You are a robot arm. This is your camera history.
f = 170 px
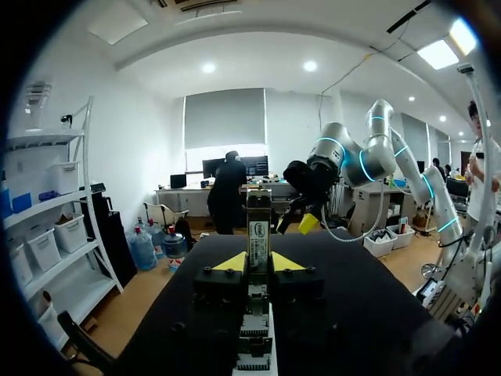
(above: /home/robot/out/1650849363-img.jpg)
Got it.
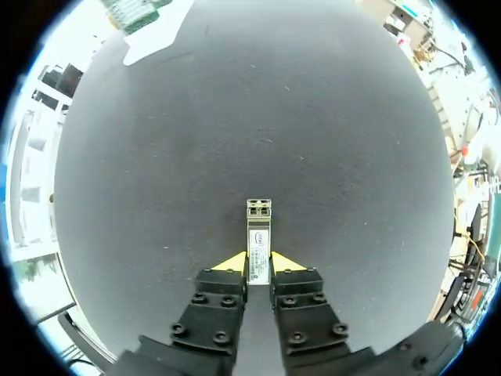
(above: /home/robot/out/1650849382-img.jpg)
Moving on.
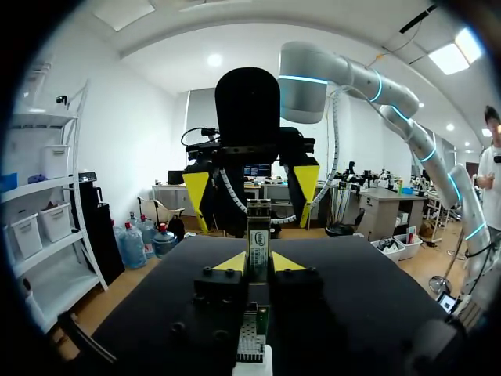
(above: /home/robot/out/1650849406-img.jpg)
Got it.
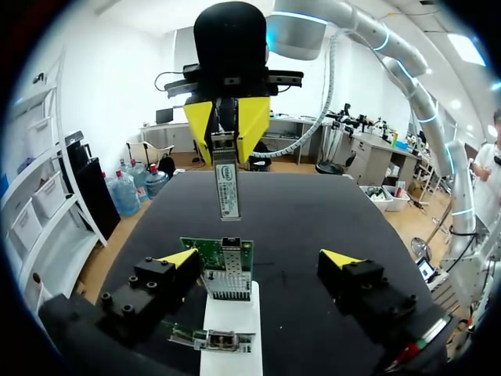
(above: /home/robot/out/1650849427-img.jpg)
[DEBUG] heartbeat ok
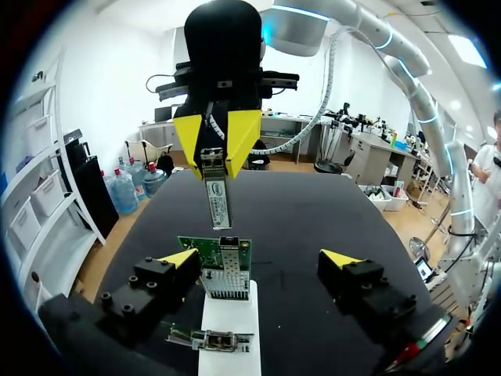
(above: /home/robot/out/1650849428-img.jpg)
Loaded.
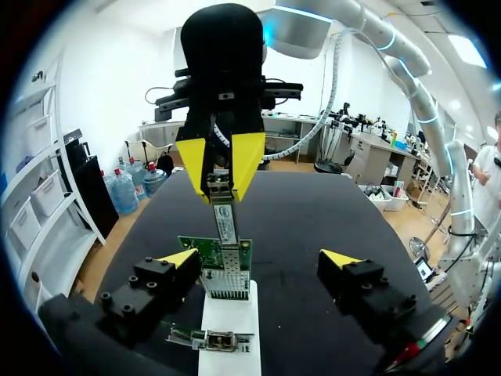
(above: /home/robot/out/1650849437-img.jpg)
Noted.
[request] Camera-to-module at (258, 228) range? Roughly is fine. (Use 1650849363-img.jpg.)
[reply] 11 centimeters
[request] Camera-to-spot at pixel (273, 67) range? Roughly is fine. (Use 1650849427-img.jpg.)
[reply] 212 centimeters
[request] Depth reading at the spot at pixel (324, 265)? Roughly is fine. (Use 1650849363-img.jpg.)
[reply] 47 centimeters
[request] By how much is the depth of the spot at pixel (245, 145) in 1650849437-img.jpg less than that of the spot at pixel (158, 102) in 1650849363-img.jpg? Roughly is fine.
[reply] 221 centimeters
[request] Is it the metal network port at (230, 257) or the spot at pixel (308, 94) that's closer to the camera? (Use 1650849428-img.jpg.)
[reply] the metal network port at (230, 257)
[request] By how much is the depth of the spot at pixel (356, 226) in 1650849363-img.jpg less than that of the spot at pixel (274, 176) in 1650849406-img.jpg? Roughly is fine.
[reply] 99 centimeters
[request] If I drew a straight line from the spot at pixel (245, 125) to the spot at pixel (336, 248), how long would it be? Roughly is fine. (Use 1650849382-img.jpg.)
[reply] 11 centimeters
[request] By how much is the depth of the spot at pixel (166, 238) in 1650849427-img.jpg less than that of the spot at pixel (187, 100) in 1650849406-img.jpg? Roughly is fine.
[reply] 241 centimeters
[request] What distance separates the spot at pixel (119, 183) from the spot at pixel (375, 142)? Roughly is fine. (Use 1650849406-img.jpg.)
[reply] 428 centimeters
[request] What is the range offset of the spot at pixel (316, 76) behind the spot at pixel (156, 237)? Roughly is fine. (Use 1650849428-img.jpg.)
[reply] 185 centimeters
